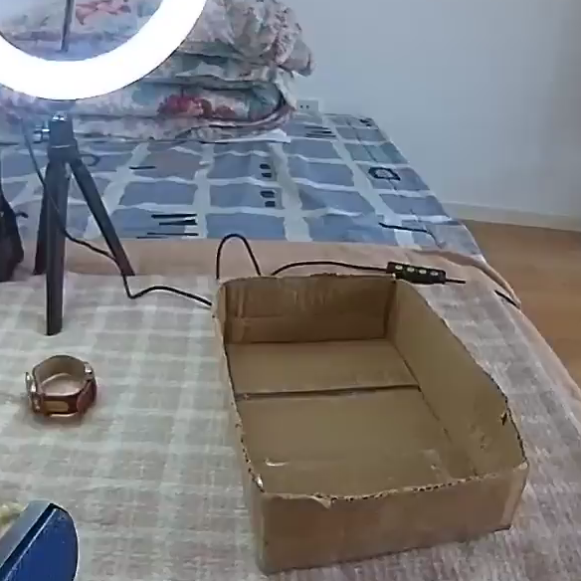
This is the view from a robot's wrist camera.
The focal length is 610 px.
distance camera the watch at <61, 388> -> 45.7cm, roughly.
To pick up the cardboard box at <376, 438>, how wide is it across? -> That'd be about 18.8cm.
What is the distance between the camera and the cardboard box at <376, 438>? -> It's about 44.3cm away.
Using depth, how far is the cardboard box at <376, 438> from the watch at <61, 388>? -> I get 25.2cm.
